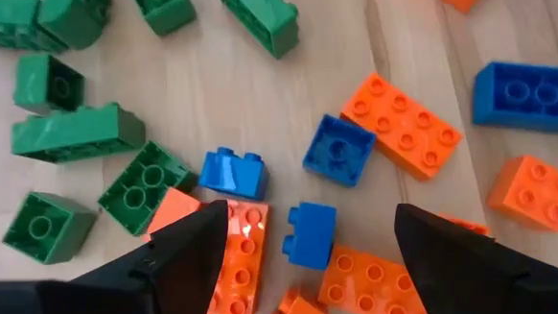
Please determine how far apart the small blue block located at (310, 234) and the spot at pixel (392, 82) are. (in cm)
About 11.7cm
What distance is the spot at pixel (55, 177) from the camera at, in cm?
About 21.2cm
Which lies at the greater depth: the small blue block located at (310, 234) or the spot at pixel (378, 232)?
The spot at pixel (378, 232)
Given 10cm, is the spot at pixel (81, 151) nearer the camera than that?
No
